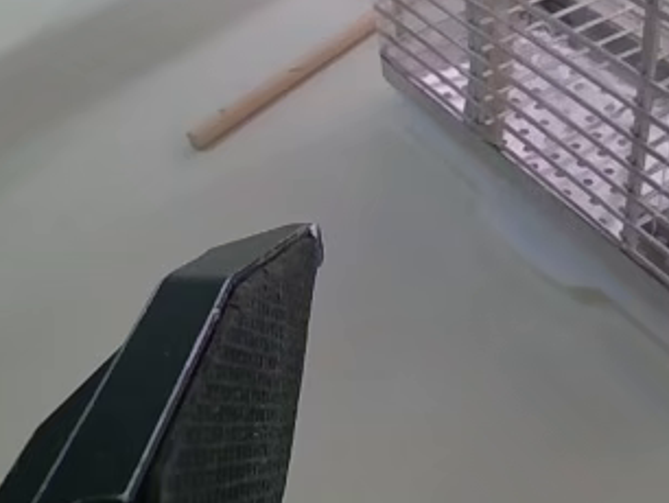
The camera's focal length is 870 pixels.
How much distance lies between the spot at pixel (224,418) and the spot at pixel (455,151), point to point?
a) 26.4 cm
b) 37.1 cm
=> a) 26.4 cm
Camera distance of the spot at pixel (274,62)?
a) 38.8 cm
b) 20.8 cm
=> a) 38.8 cm
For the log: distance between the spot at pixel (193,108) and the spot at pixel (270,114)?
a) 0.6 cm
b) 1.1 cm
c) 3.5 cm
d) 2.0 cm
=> c) 3.5 cm
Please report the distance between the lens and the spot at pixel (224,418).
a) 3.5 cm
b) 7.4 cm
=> b) 7.4 cm
